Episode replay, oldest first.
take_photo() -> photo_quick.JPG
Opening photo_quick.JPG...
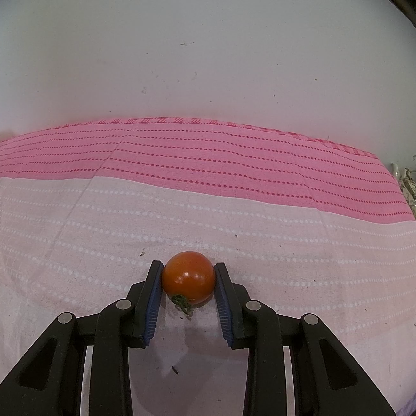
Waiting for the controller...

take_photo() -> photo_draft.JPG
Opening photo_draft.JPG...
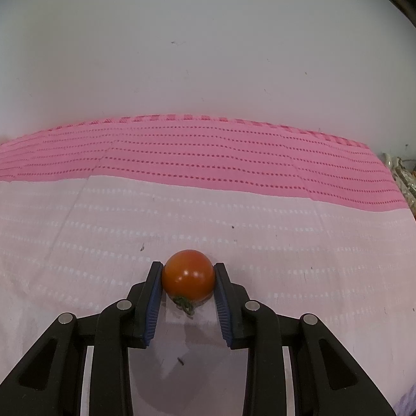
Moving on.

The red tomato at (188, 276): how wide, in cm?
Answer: 3.1 centimeters
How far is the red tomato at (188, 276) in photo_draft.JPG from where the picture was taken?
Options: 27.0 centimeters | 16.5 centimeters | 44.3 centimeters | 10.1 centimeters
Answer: 10.1 centimeters
